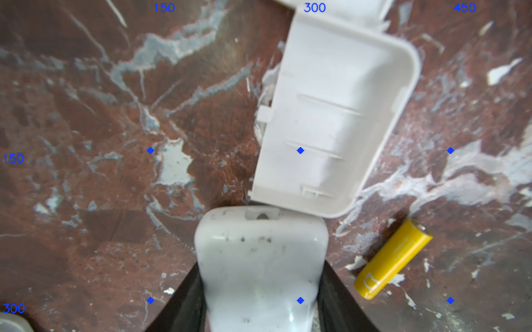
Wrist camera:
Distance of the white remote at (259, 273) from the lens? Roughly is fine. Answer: 8 cm
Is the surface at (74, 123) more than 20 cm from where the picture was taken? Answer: no
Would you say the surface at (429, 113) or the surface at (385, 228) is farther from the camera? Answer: the surface at (385, 228)
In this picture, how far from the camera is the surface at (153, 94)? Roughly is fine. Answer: 7 cm
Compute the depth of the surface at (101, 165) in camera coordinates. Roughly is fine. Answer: 8 cm
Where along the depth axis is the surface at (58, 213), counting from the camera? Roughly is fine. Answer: 9 cm
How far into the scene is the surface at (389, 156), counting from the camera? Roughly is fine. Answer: 7 cm
